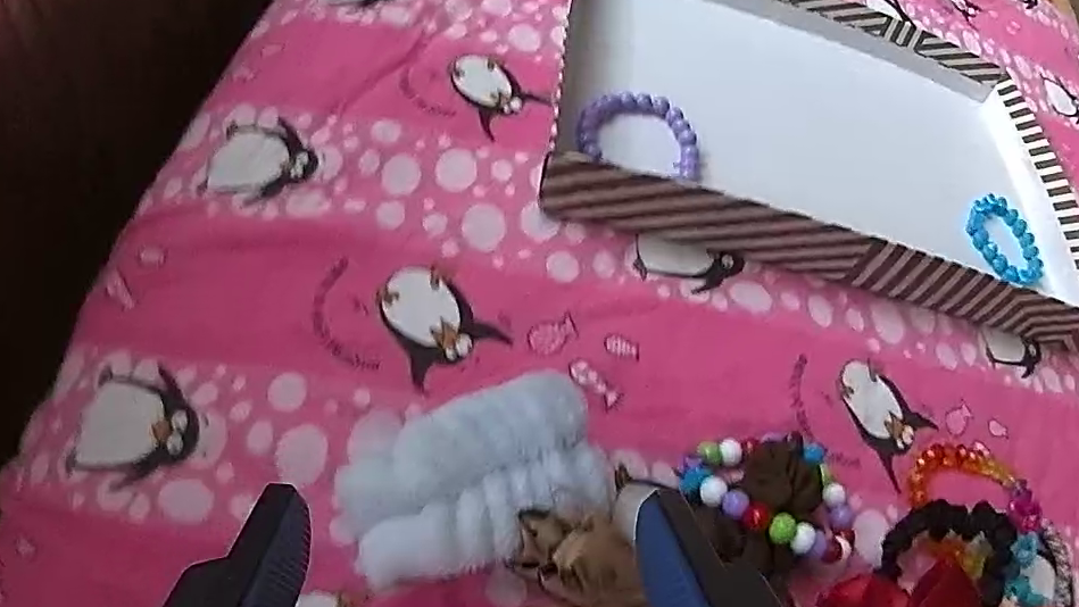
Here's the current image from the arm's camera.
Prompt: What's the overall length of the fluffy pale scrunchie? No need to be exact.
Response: 7cm.

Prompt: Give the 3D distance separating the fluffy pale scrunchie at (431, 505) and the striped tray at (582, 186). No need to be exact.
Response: 15cm.

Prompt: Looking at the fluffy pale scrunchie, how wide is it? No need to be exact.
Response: 5cm.

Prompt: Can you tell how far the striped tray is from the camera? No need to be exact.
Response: 28cm.

